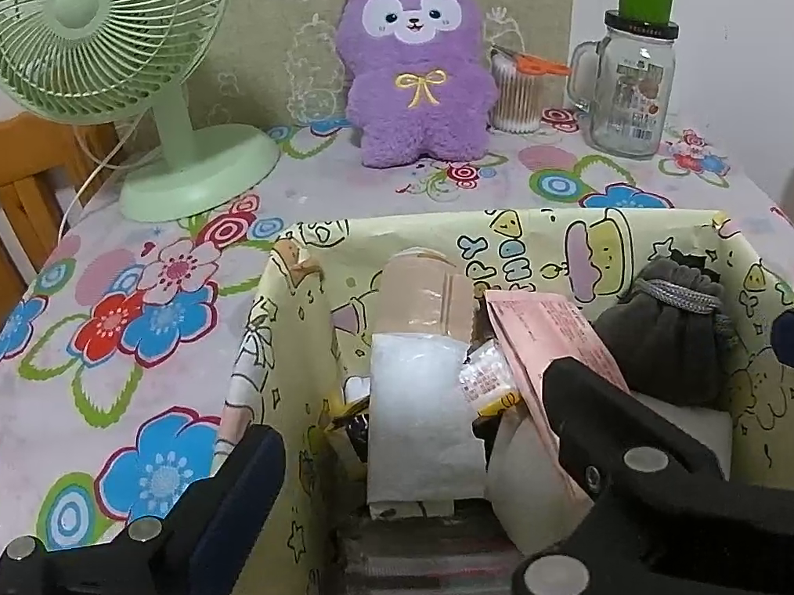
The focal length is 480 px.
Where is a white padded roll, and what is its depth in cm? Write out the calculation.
Position in the image: (417, 412)
Edges: (369, 418), (470, 418)
Span in pixels = 470 - 369 = 101 px
Actual span ~ 3.2 cm
Distance = focal length * actual span / span in pixels = 480 * 3.2 / 101 = 15.2 cm
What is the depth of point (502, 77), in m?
0.439
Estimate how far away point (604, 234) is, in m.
0.189
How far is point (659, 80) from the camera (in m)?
0.385
